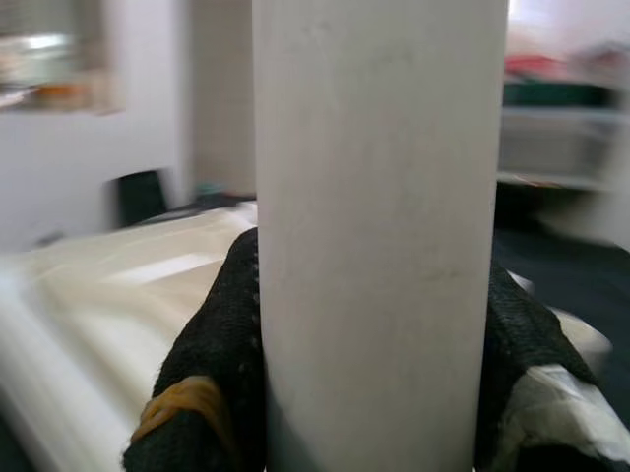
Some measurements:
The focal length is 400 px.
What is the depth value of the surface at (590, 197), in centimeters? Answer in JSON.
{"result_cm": 90.3}
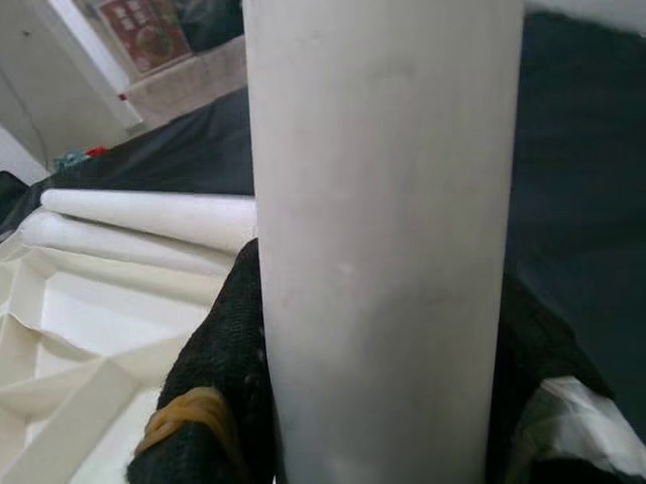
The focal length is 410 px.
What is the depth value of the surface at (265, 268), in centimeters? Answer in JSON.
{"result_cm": 5.9}
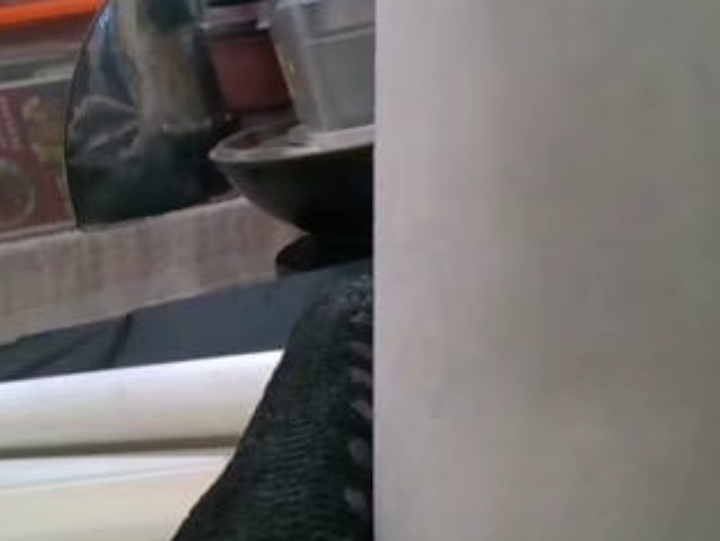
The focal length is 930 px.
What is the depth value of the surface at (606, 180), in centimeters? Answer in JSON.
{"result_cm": 5.1}
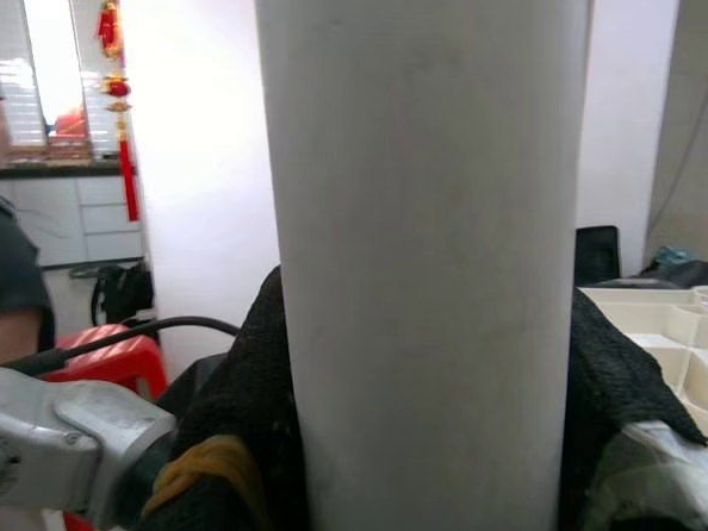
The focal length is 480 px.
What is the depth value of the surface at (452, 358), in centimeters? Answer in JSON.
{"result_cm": 5.2}
